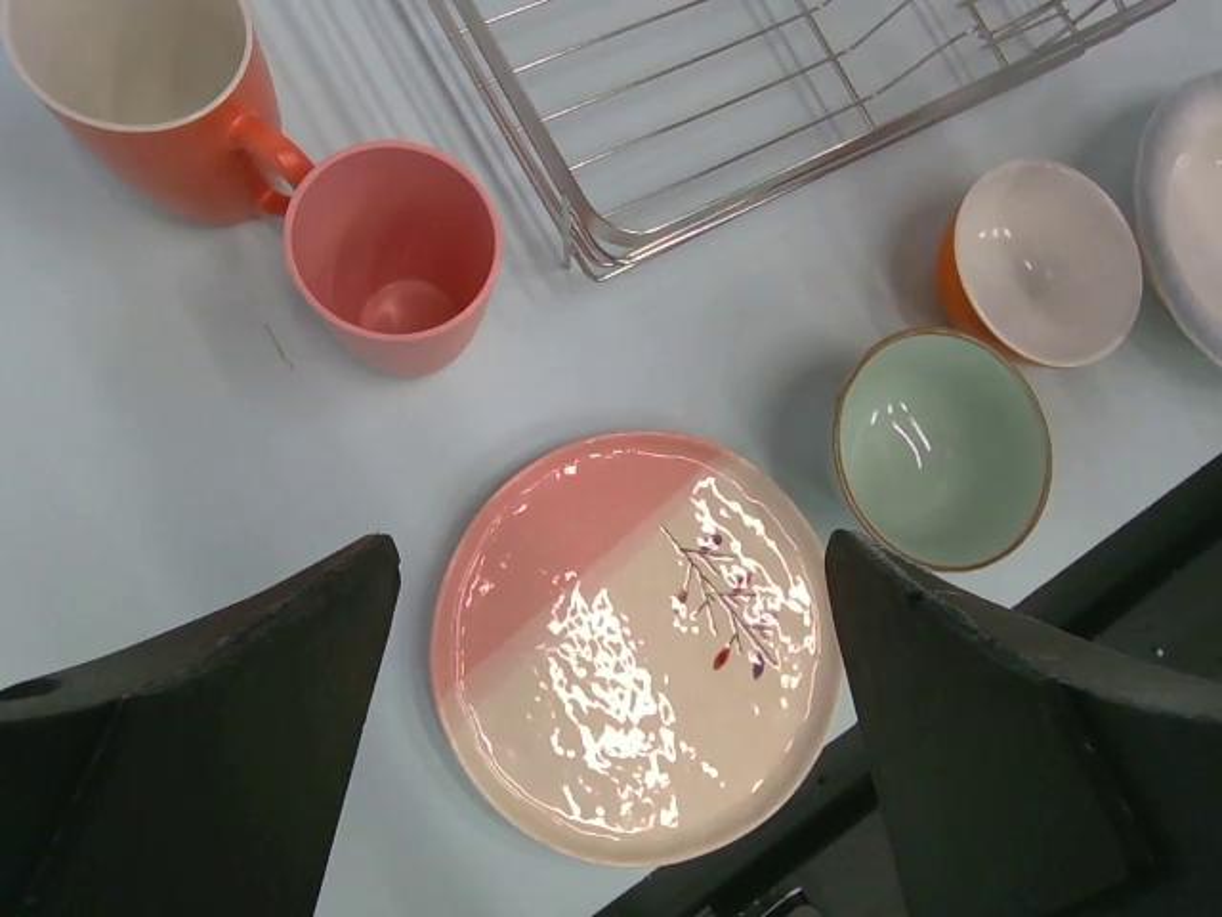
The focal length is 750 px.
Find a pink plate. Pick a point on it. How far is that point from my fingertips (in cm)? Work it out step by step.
Where the fingertips would meet: at (608, 553), depth ≈ 14.9 cm
Pink plate: at (636, 642), depth ≈ 36.7 cm
Forward = object depth − fingertip depth = 36.7 − 14.9 = 21.8 cm
Right of the fingertips ≈ 1.1 cm
Down from the fingertips ≈ 7.0 cm
Straight-line distance = √(forward² + right² + down²) = √(21.8² + 1.1² + 7.0²) = 22.9 cm
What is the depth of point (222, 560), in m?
0.339
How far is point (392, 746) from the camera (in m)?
0.343
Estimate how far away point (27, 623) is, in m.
0.320
